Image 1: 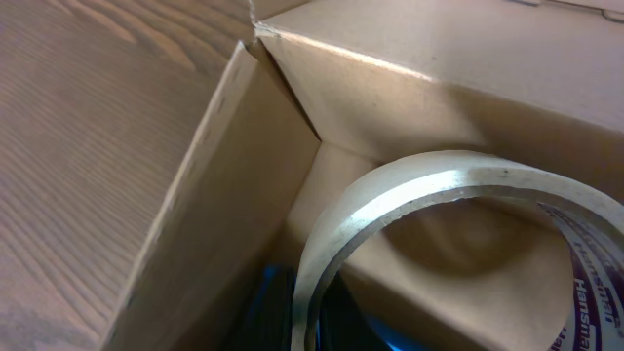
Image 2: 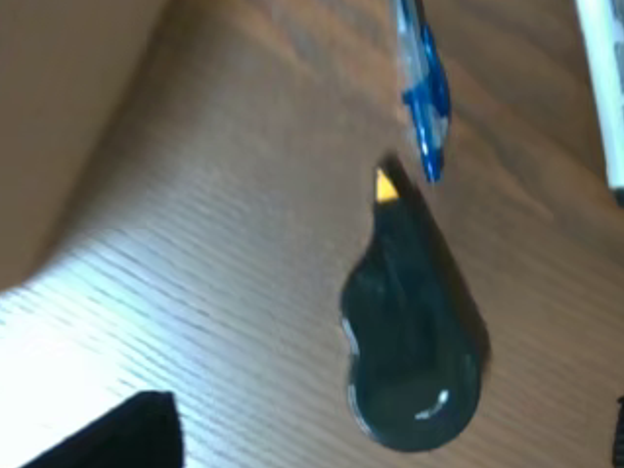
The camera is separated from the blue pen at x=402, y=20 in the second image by 22.4 centimeters.
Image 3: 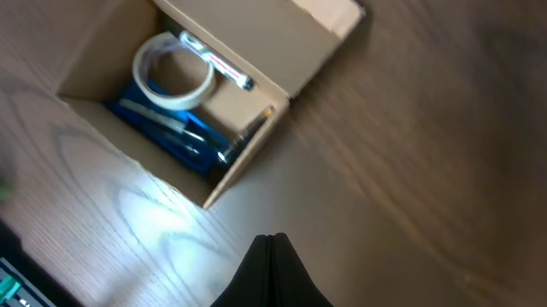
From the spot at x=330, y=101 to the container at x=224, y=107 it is 13.4 centimeters.
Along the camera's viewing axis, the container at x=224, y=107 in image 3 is 35.4 centimeters out.
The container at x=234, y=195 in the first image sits 12.1 centimeters from the camera.
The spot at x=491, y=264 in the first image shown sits 15.6 centimeters from the camera.
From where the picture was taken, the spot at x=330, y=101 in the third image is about 34.8 centimeters away.
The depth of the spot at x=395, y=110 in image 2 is 22.6 centimeters.
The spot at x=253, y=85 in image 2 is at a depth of 22.7 centimeters.
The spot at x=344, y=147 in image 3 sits 35.1 centimeters from the camera.
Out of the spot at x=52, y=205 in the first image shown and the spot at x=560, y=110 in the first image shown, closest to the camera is the spot at x=560, y=110 in the first image shown.
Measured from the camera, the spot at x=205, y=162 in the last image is 33.9 centimeters away.
